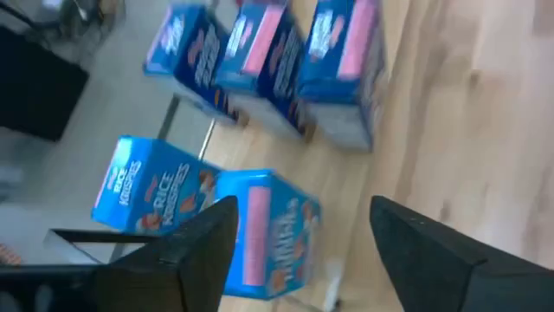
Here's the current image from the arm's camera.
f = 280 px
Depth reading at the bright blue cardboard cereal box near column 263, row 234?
16.1 cm
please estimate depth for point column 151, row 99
179.4 cm
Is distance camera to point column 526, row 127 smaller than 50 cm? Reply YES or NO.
YES
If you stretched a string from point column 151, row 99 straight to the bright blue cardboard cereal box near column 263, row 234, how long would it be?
187.5 cm
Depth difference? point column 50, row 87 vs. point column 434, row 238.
186.1 cm
